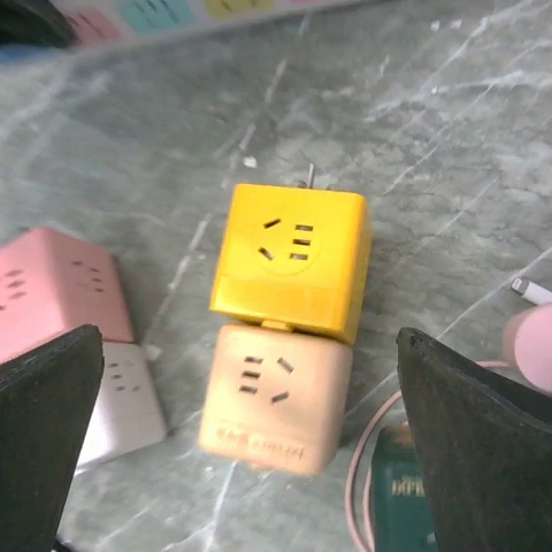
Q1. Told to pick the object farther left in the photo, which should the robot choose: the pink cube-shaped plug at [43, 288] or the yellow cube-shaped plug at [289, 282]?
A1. the pink cube-shaped plug

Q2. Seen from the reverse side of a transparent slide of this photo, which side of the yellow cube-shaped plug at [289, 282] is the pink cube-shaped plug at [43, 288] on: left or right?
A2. right

